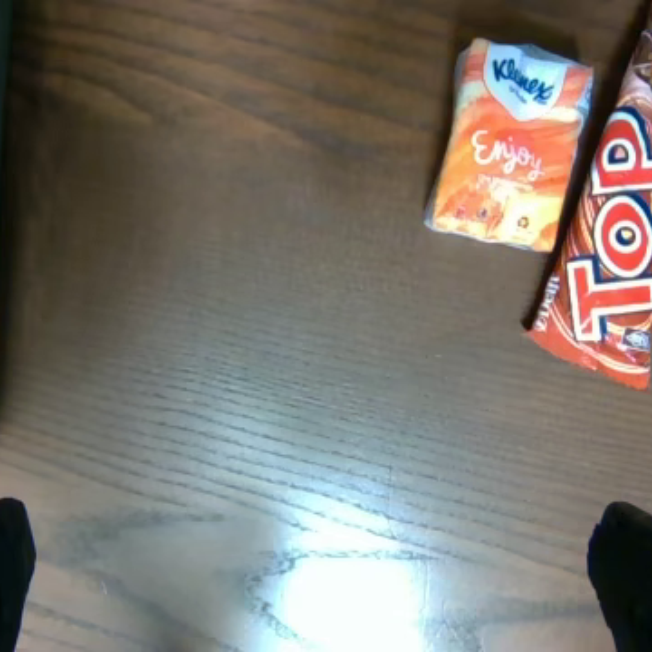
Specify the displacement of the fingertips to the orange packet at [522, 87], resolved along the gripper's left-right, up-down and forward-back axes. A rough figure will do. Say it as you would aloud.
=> Eight centimetres right / six centimetres up / seventeen centimetres forward
